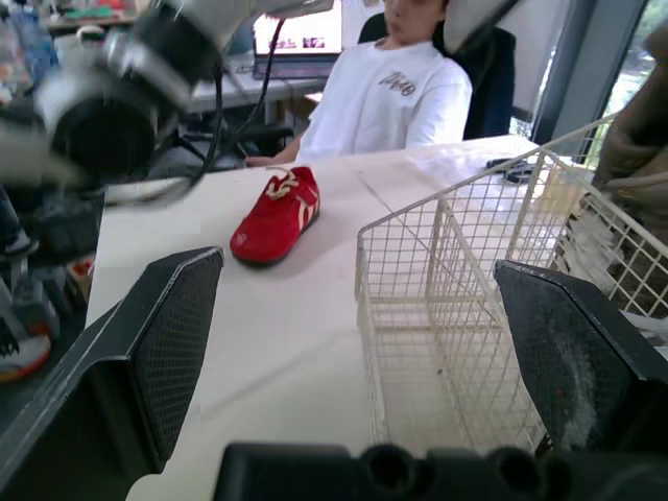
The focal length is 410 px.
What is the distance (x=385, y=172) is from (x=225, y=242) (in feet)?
0.953

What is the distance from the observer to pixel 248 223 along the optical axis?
469 millimetres

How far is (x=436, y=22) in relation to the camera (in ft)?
3.010

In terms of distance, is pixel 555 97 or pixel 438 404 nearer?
pixel 438 404

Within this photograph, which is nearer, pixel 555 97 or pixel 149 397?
pixel 149 397

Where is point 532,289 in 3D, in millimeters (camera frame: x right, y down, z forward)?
(42, 8, 84)

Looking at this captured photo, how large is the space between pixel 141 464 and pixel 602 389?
7.5 cm

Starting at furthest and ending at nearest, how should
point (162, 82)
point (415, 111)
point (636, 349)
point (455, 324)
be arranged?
1. point (415, 111)
2. point (455, 324)
3. point (162, 82)
4. point (636, 349)

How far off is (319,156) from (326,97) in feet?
0.520

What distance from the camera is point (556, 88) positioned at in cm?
98.2

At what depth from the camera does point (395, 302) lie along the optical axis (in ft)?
1.289

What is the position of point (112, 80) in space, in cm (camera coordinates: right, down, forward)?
(-13.9, -10.6, 25.0)

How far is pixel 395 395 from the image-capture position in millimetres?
313

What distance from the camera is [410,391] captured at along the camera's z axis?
31.4 cm

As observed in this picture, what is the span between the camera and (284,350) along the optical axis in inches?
14.04

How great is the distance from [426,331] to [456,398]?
0.231 ft

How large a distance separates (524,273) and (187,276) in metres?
0.071

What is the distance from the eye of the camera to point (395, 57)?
92.1 centimetres

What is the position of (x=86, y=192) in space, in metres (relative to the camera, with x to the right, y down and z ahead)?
(-0.167, -0.039, 0.269)

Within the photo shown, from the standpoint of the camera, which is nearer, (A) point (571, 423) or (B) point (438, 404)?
(A) point (571, 423)

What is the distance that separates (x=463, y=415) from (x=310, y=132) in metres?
0.903

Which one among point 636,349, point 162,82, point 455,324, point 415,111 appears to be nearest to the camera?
point 636,349

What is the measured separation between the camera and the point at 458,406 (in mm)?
300
